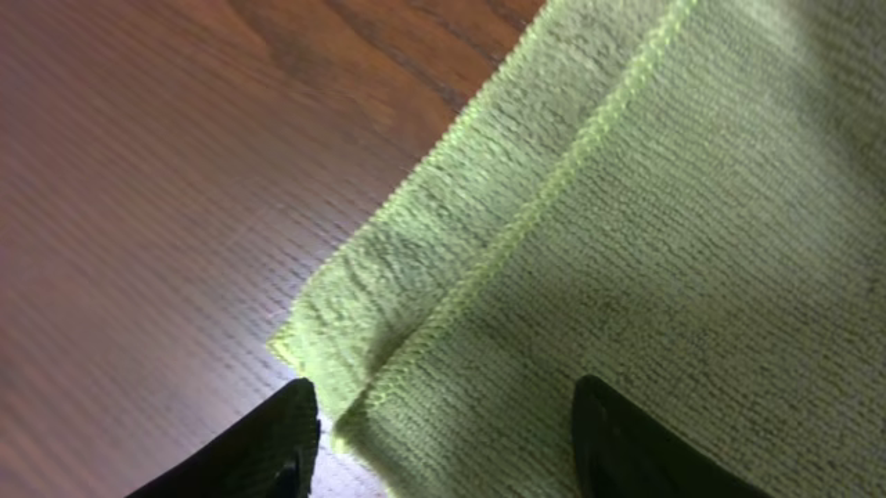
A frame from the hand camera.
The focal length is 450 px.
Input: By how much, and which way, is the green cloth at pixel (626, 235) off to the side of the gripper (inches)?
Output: 1.8 to the right
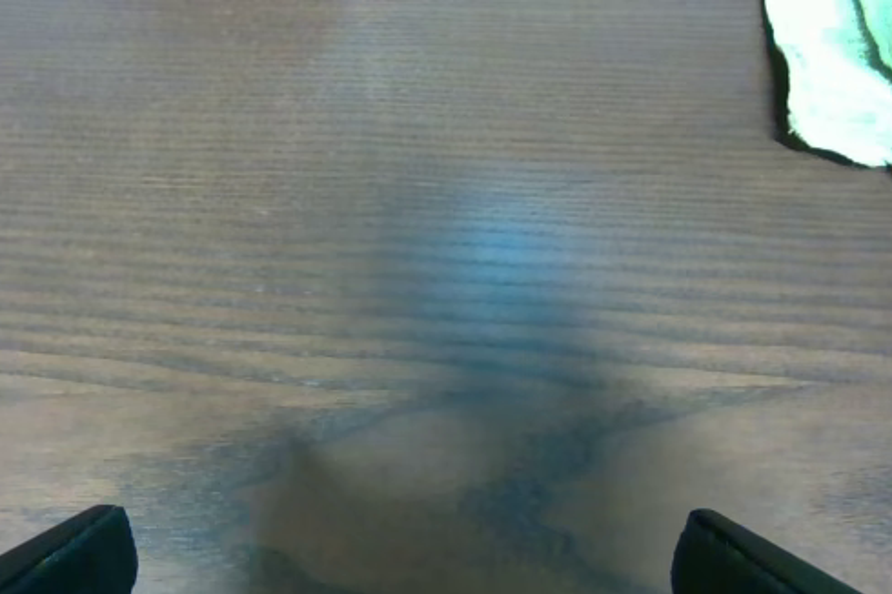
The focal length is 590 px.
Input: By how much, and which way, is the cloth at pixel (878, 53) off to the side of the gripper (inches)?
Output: 8.0 to the right
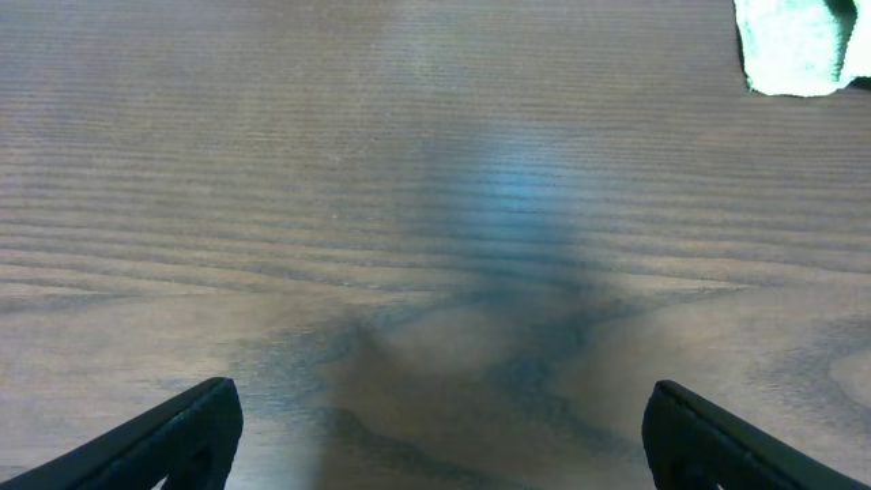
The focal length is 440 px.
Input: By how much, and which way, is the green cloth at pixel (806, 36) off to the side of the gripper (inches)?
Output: 8.2 to the right
